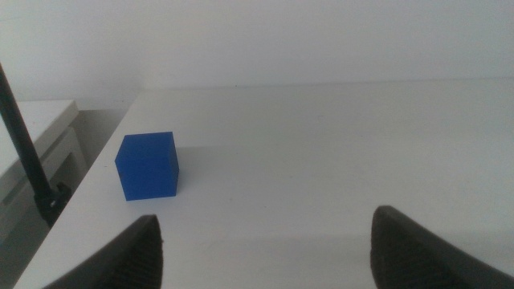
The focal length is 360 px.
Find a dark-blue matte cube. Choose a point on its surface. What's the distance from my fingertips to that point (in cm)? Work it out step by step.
Where the fingertips would meet: at (272, 233), depth: about 11.9 cm
Dark-blue matte cube: at (147, 160), depth: about 36.1 cm
Forward = object depth - fingertip depth = 36.1 - 11.9 = 24.2 cm
Right of the fingertips: about -11.7 cm
Down from the fingertips: about -1.4 cm
Straight-line distance = sqrt(forward^2 + right^2 + down^2) = sqrt(24.2^2 + (-11.7)^2 + (-1.4)^2) = 26.9 cm
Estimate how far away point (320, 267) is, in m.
0.299
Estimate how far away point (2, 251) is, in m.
0.441
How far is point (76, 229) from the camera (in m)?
0.350
